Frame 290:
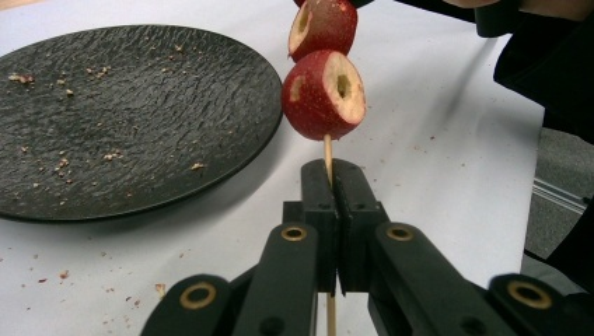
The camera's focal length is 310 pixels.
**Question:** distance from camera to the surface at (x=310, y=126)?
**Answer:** roughly 9.1 centimeters

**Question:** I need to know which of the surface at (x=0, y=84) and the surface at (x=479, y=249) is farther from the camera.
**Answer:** the surface at (x=0, y=84)

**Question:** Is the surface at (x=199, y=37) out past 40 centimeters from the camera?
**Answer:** no

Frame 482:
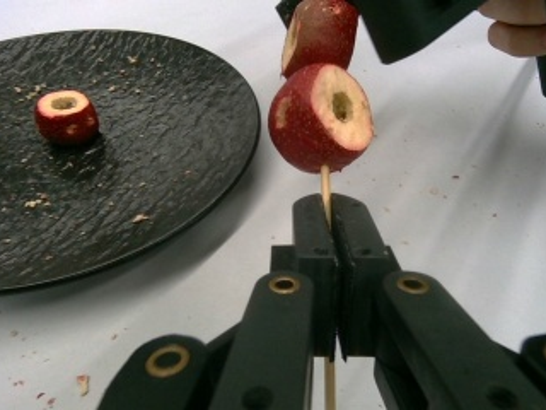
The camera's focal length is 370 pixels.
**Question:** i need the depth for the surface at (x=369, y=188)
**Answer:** roughly 20.8 centimeters

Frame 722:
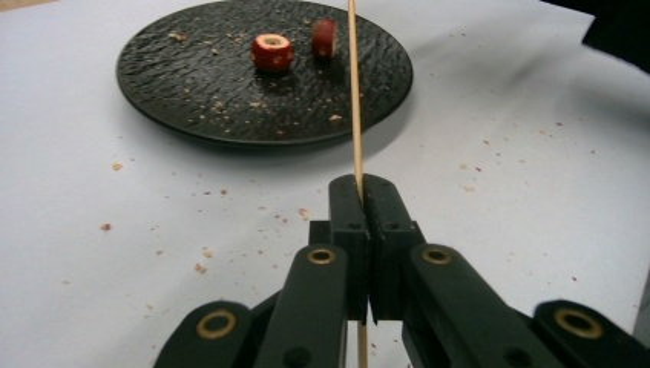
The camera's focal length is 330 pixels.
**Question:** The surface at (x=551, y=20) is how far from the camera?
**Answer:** roughly 39.2 centimeters

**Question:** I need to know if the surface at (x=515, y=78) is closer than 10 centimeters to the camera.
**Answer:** no

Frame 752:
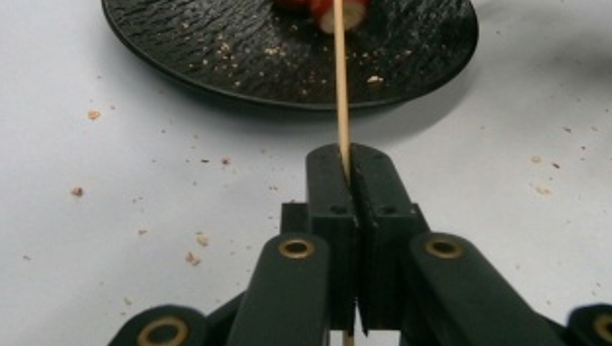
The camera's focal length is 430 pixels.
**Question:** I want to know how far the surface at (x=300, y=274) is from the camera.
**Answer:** roughly 6.5 centimeters

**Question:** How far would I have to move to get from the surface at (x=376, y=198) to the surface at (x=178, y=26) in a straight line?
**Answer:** roughly 17.4 centimeters

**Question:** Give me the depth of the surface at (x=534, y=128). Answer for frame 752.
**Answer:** roughly 21.9 centimeters

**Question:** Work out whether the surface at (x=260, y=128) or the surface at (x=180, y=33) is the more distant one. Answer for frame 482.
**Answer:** the surface at (x=180, y=33)

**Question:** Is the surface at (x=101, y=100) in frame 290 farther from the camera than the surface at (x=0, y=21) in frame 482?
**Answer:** no

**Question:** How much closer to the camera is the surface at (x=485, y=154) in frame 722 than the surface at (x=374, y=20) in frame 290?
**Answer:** 16.6 centimeters

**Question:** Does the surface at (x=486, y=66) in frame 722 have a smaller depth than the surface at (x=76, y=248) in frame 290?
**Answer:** no

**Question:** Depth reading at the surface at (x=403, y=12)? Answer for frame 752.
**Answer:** roughly 25.4 centimeters

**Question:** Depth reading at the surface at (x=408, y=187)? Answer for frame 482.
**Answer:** roughly 21.1 centimeters

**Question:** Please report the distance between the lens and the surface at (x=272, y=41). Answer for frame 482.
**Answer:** roughly 32.2 centimeters

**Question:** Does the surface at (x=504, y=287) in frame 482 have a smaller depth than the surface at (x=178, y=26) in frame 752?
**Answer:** yes

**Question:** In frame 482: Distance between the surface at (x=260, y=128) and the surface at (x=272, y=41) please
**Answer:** roughly 15.6 centimeters

